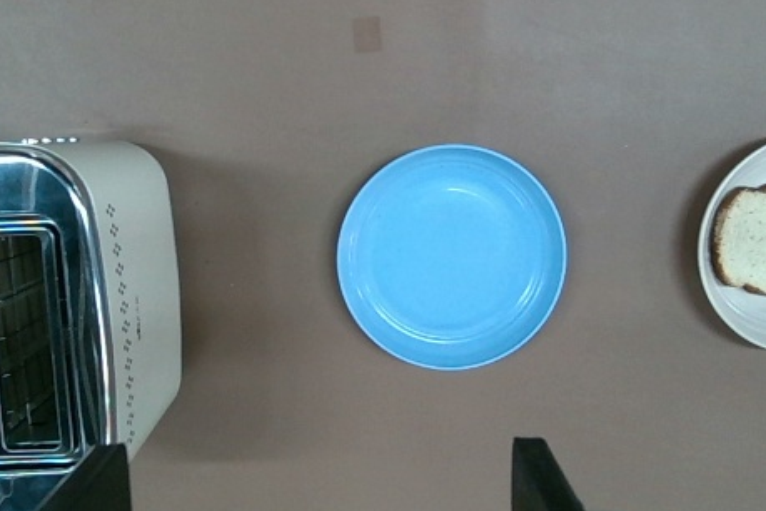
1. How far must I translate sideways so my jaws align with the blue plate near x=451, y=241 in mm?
85 millimeters to the right
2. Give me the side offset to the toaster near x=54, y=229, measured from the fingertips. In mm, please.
179 millimeters to the left
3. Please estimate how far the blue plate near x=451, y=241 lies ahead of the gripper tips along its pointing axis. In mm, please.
409 millimeters
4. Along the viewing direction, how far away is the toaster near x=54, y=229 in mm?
390 millimeters
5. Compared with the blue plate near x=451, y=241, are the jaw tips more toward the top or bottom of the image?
Bottom
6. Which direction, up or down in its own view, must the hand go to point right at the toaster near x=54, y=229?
Up
